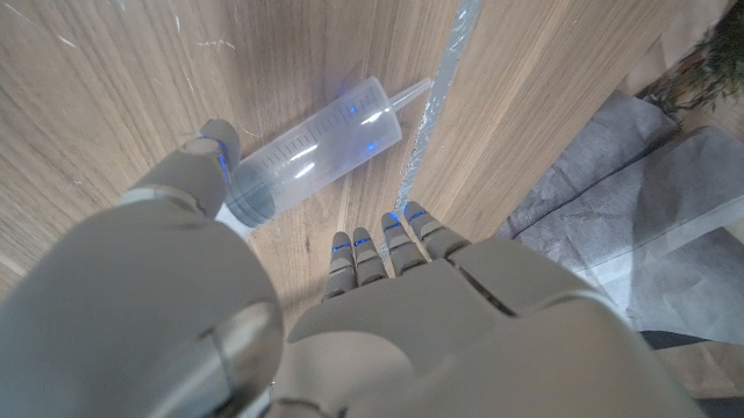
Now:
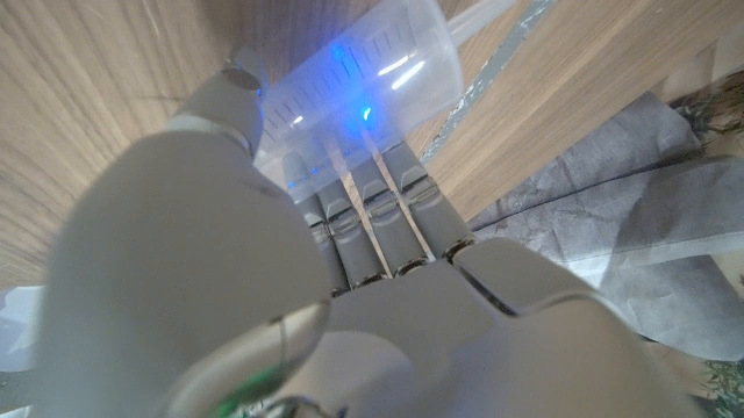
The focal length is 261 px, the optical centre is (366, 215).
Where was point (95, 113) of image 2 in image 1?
[155, 148]
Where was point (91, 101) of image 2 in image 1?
[152, 140]
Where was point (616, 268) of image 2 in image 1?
[641, 265]
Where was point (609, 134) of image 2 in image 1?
[593, 134]
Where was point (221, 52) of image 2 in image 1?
[231, 98]
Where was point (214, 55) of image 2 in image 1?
[227, 100]
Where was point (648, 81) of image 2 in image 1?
[608, 81]
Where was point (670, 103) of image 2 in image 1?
[637, 95]
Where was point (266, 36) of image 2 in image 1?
[259, 83]
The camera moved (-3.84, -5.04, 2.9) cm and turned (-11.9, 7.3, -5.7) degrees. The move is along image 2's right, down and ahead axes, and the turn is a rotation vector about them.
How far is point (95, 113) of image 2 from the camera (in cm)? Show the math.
In image 1: (155, 148)
Lens distortion: small, but non-square pixels can throw off triangulation
Depth by eye: about 12.2 cm
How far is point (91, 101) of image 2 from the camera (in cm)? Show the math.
In image 1: (152, 140)
Lens distortion: small, but non-square pixels can throw off triangulation
Depth by eye: about 11.7 cm
